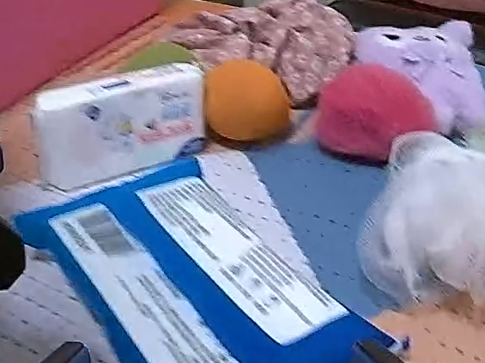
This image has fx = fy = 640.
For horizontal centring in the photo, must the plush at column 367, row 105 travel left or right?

Left

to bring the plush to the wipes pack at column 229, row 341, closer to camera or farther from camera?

Closer

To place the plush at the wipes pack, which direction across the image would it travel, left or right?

Left

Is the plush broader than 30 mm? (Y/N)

Y

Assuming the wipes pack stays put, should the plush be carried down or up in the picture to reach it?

Down

